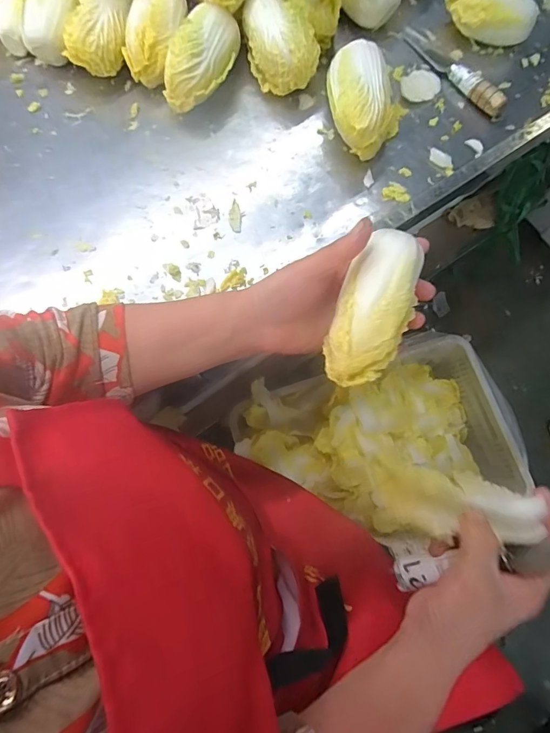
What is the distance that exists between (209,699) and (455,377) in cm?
100.0

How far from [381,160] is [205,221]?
0.811 feet

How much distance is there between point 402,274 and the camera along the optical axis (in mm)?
298

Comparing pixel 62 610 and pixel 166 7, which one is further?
pixel 166 7

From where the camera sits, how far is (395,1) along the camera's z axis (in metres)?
0.575

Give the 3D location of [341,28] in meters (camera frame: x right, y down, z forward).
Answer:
(0.101, -0.511, 0.631)

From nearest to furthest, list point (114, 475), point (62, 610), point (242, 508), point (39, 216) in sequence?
point (62, 610) < point (114, 475) < point (242, 508) < point (39, 216)

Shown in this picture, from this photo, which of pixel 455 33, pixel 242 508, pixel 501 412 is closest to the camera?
pixel 242 508

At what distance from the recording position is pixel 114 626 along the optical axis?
0.174 meters

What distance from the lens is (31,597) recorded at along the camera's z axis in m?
0.174

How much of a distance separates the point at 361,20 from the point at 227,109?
0.226m

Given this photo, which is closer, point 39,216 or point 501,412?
point 39,216

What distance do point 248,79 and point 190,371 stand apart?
0.476 meters

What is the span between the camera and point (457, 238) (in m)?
1.178

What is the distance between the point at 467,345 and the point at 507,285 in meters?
0.503

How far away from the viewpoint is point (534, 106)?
0.571 meters

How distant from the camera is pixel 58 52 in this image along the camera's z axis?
22.31 inches

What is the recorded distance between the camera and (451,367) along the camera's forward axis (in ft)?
3.468

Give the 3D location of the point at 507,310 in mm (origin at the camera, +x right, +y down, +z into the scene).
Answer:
(754, -183, 1356)

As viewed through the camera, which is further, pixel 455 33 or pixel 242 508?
pixel 455 33

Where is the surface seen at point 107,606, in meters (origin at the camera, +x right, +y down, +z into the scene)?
(-0.071, 0.102, 0.176)

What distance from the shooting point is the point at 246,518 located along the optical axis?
0.408 metres

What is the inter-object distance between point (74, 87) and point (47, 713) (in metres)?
0.716
